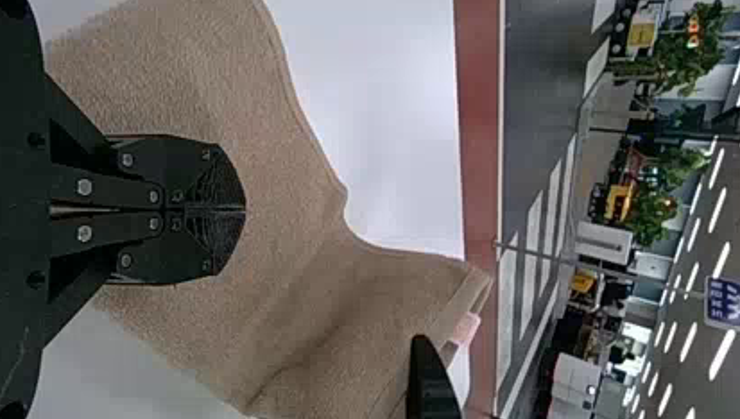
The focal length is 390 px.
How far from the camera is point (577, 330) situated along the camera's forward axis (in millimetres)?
8661

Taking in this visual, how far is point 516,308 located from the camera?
16.325 feet

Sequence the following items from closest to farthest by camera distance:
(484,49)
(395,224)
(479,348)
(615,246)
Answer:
(395,224), (484,49), (479,348), (615,246)

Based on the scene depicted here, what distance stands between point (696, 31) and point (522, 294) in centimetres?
665.3

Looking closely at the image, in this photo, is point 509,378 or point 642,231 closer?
point 509,378

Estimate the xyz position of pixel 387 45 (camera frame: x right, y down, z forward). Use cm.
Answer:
(1.8, -16.1, 38.1)

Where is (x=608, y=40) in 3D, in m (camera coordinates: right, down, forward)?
(4.299, -3.057, 6.878)

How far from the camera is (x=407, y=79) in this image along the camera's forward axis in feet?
1.379

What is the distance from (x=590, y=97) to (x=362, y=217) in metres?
7.019

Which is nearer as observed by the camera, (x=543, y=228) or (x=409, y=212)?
(x=409, y=212)

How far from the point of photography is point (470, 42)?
2398 mm

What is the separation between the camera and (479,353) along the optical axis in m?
3.990

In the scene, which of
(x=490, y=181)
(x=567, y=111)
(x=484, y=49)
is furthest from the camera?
(x=567, y=111)

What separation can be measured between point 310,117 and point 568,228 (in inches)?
298.79

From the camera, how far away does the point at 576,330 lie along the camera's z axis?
865.8cm

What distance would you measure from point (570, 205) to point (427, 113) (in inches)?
280.43

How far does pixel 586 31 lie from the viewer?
17.051 ft

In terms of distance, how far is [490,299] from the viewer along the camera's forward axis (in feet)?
12.740

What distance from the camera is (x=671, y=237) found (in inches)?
381.94

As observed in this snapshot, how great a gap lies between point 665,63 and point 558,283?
14.950 ft

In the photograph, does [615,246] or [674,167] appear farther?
[674,167]

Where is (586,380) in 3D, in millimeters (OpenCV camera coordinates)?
(4284, 3385, 7544)

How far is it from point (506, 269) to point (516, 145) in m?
1.361
